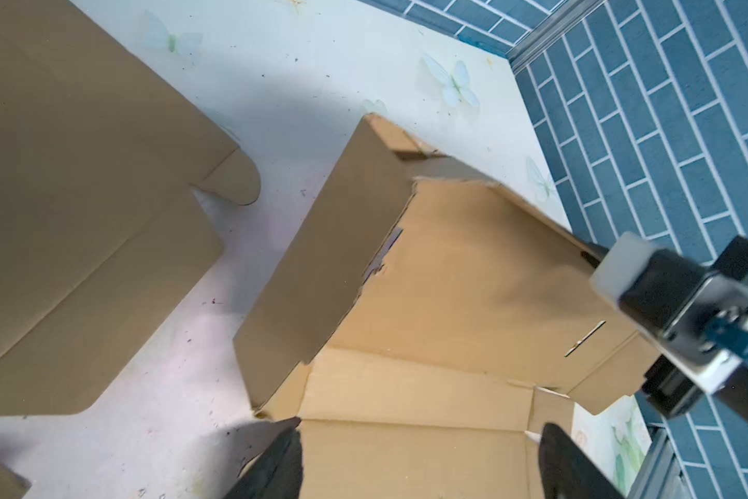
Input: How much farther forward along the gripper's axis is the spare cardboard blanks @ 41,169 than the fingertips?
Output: Something like 14.4 centimetres.
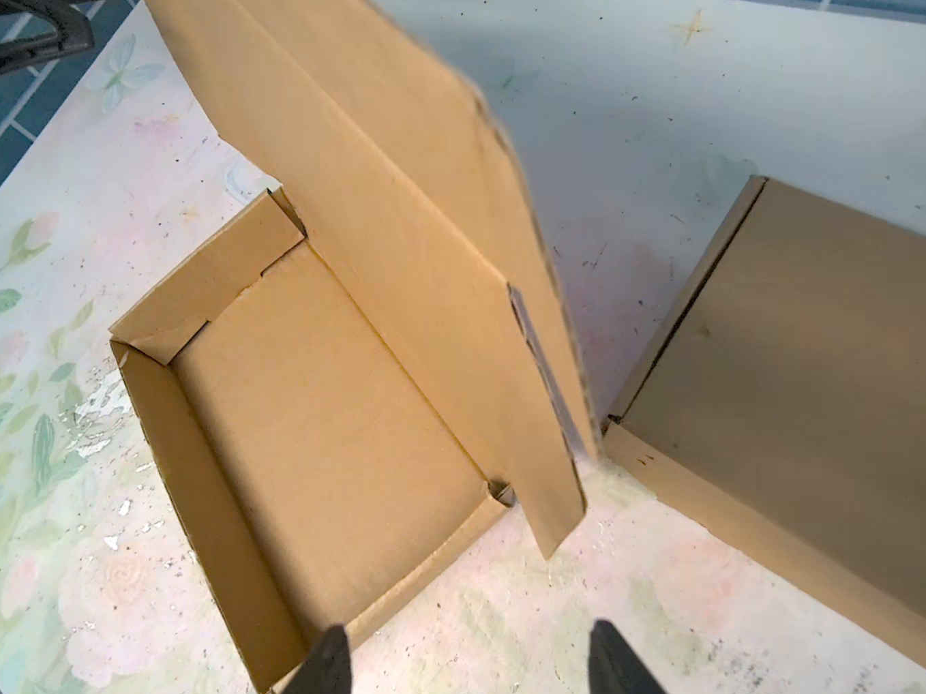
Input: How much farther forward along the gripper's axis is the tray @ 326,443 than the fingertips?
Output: Something like 22.4 centimetres.
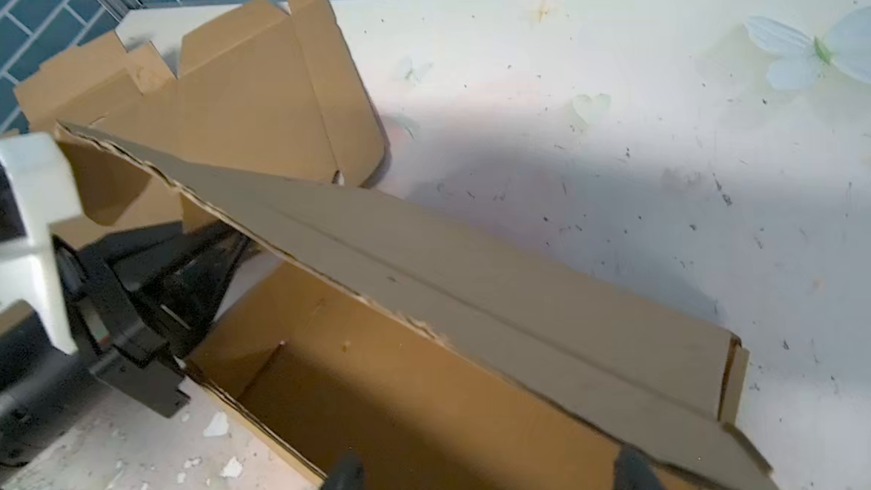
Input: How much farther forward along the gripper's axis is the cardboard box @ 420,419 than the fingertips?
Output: Something like 16.8 centimetres.
